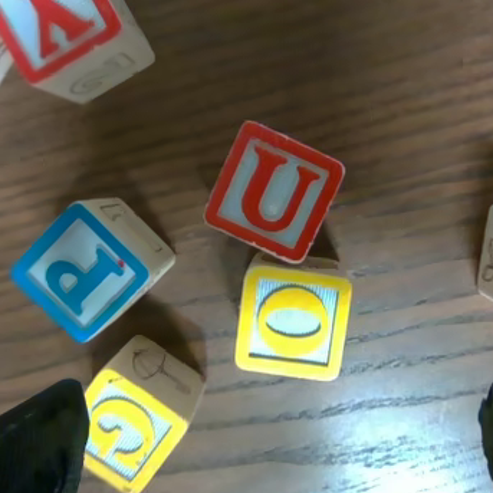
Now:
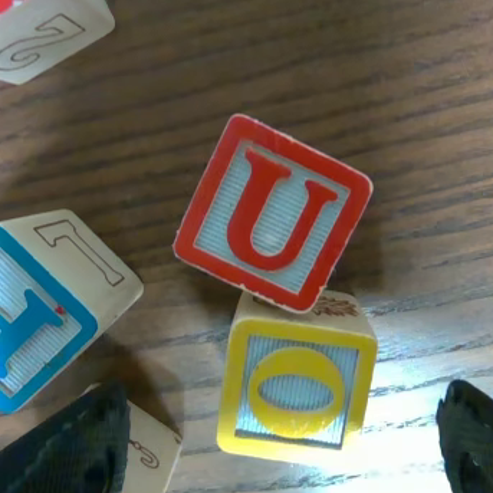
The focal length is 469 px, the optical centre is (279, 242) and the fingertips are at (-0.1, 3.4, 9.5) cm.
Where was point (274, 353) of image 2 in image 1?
[277, 293]
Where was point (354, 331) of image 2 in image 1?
[335, 276]
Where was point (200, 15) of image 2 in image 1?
[217, 50]
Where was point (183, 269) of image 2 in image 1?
[206, 242]
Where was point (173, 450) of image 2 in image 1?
[199, 387]
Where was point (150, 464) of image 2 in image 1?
[183, 392]
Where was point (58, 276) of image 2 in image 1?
[119, 238]
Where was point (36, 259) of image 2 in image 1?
[104, 226]
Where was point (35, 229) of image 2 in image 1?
[100, 207]
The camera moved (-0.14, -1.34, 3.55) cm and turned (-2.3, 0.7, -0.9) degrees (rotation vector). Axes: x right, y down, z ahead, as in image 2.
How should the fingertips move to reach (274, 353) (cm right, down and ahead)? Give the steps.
In image 1: (277, 293)
Lens distortion: small
With the camera's turn undone = (277, 293) rotated by (2.3, -0.7, 0.9) degrees = (271, 274)
Shift in y = 274 - 353 = -79 px
Pixels from centre = 274 - 242 = 32 px
Depth = (focal length × move down - pixels from centre × move ahead) / shift = (469 × (-1.34) - 32 × 3.55) / (-79) = (-628.46 - 113.6) / (-79) = -742.06 / (-79) = 9.4 cm
Right of the camera = (x - centre x) × depth / focal length = (274 - 279) × 9.4 / 469 = -0.1 cm
Down from the camera = (y - centre y) × depth / focal length = (353 - 242) × 9.4 / 469 = 2.2 cm
From the fingertips = (right, down, depth) - fingertips = (-0.1, 2.2, 9.4) - (-0.1, 3.4, 9.5) = (0.0, -1.2, -0.1) cm
Between the fingers? maybe
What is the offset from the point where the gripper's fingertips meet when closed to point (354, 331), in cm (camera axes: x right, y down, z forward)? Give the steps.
In image 1: (335, 276)
Lens distortion: small
With the camera's turn undone = (335, 276) rotated by (2.3, -0.7, 0.9) degrees = (329, 258)
Shift in y = 258 - 331 = -73 px
Pixels from centre = 258 - 242 = 16 px
Depth = (focal length × move down - pixels from centre × move ahead) / shift = (469 × (-1.34) - 16 × 3.55) / (-73) = (-628.46 - 56.8) / (-73) = -685.26 / (-73) = 9.4 cm
Right of the camera = (x - centre x) × depth / focal length = (354 - 279) × 9.4 / 469 = 1.5 cm
Down from the camera = (y - centre y) × depth / focal length = (331 - 242) × 9.4 / 469 = 1.8 cm
From the fingertips = (right, down, depth) - fingertips = (1.5, 1.8, 9.4) - (-0.1, 3.4, 9.5) = (1.6, -1.6, -0.1) cm
Between the fingers? maybe
